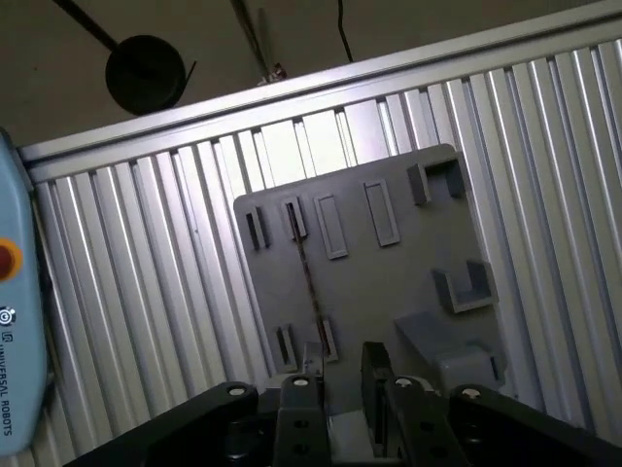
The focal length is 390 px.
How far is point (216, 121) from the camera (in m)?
0.356
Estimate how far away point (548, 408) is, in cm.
35.4
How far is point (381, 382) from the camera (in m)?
0.123
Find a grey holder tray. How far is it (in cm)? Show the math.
Location: (387, 233)
Edge pixels: (262, 315), (482, 261)
Size in pixels = sqrt((482 - 262)**2 + (315 - 261)**2) = 227 px
Real size ~ 19.8 cm
Depth = focal length * real size / size in pixels = 390 * 19.8 / 227 = 34.0 cm
